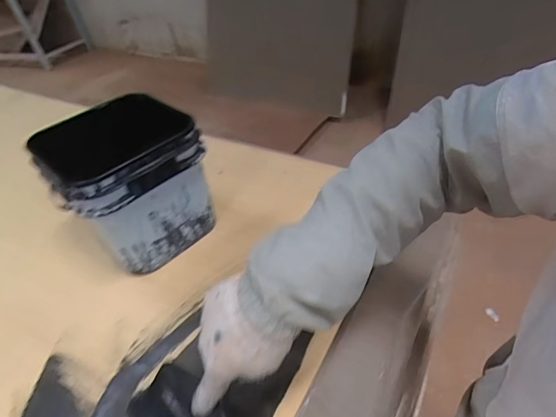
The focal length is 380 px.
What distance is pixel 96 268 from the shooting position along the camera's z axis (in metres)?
0.64

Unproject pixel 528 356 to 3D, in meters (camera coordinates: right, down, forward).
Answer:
(0.219, 0.130, 0.323)

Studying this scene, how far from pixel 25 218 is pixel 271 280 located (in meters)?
0.62

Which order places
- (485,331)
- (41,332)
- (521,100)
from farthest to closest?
(485,331) > (41,332) > (521,100)

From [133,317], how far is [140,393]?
0.12 meters

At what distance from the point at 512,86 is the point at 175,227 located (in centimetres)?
49.0

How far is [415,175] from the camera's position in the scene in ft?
1.18

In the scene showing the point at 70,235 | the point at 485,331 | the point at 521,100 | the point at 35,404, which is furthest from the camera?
the point at 485,331

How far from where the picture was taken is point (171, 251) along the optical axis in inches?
24.98

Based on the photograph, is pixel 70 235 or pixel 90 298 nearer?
pixel 90 298

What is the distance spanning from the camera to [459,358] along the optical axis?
1.40 metres

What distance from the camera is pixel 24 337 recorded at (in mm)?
564

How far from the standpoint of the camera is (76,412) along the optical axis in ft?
1.58

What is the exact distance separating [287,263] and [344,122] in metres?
2.35

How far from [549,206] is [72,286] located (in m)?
0.65

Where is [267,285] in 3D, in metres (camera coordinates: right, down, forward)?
(-0.009, 0.068, 0.338)

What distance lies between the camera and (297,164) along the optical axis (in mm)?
772

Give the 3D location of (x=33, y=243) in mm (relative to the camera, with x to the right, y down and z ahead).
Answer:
(-432, 62, 697)

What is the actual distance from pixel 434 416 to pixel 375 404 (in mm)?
1014

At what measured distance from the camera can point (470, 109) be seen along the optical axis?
340 millimetres

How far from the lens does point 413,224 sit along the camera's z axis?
37.2cm

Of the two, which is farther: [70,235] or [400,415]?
[70,235]

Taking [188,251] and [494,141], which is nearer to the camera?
[494,141]
